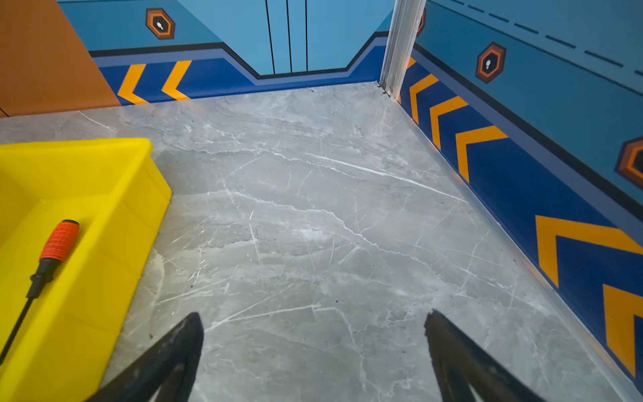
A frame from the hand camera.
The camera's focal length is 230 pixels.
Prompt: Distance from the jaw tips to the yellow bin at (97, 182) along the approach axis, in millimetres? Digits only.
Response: 192

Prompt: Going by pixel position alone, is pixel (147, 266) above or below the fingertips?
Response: above

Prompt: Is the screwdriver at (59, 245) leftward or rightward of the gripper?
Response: left

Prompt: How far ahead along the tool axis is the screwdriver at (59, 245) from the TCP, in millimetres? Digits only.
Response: 124

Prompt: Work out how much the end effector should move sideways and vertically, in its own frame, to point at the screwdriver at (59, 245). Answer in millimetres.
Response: 259 left, 60 down

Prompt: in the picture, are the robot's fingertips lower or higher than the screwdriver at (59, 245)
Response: lower

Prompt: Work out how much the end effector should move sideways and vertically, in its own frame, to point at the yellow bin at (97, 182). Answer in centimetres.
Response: 26.1 left, 2.3 down

